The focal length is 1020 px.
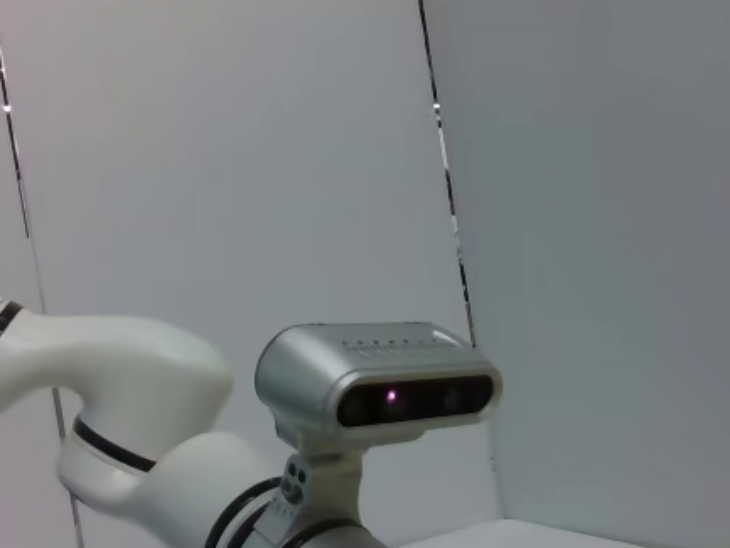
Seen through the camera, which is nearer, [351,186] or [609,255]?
[609,255]

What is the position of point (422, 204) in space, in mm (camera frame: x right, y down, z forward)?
(59, -71, 1044)

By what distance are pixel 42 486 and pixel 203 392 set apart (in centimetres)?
43.3

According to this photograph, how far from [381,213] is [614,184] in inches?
10.66

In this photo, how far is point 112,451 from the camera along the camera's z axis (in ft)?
1.691

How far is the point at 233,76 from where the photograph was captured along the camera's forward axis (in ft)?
3.232

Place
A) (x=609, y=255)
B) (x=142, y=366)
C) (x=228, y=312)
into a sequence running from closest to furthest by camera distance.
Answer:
(x=142, y=366) → (x=609, y=255) → (x=228, y=312)

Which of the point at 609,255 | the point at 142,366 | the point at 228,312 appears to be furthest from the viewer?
the point at 228,312

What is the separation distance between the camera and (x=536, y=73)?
905mm

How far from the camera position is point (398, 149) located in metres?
1.039

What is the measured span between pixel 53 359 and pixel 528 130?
1.770ft

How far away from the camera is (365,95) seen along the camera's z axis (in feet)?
3.383

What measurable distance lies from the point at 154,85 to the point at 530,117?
1.125ft

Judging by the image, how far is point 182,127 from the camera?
3.162 ft

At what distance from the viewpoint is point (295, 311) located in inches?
38.85

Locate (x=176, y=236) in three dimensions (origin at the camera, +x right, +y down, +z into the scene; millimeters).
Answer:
(-172, -34, 952)

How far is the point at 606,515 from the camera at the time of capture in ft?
2.941

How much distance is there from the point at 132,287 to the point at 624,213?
17.24 inches

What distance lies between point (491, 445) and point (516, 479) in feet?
0.160

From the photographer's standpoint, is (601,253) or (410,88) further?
(410,88)

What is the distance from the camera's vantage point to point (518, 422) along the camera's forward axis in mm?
998

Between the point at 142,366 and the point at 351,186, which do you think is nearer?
the point at 142,366

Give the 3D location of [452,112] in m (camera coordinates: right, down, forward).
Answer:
(0.088, -0.163, 1.032)
